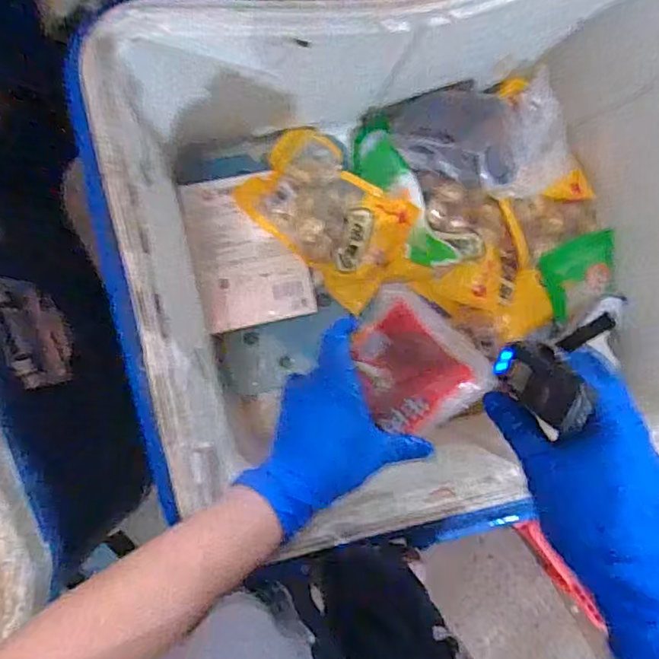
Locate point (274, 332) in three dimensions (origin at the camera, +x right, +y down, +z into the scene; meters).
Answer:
(-0.075, 0.005, 0.753)

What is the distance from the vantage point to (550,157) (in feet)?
2.34

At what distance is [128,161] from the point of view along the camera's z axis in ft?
1.58

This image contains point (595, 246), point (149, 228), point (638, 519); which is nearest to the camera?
point (638, 519)

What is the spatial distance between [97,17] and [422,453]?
18.15 inches

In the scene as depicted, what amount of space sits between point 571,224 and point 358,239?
0.935 ft

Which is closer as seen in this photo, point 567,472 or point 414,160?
point 567,472

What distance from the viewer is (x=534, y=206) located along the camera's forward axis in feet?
2.38

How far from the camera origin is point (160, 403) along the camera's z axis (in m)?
0.46

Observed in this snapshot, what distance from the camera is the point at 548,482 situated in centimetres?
33.8

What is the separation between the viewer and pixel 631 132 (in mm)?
660

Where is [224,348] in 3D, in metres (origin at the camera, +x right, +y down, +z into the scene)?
(-0.140, 0.026, 0.741)

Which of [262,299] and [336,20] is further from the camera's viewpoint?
[262,299]

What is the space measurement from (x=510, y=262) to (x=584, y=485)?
0.46 m

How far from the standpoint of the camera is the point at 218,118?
734mm

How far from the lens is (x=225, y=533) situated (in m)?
0.38

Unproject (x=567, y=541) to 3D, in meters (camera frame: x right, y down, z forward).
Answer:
(0.140, 0.125, 0.326)

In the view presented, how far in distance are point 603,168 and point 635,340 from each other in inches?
9.10

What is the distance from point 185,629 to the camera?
336 millimetres

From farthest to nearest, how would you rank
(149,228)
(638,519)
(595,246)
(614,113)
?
(595,246) > (614,113) > (149,228) > (638,519)

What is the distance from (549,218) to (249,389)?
46.1 centimetres

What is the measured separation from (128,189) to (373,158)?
406 millimetres

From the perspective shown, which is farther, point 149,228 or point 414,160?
point 414,160
